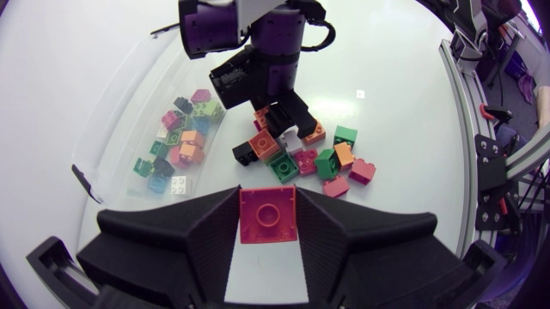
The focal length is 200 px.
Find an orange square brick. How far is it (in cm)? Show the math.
Pixel: (264, 145)
Edge pixels: (255, 135), (271, 155)
Apparent size = sqrt((271 - 255)^2 + (155 - 135)^2) = 26 px
True size ≈ 3.7 cm
Depth = focal length * true size / apparent size = 200 * 3.7 / 26 = 28.5 cm
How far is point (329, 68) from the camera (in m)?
0.361
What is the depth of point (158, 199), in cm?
23.1
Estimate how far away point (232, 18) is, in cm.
13.5
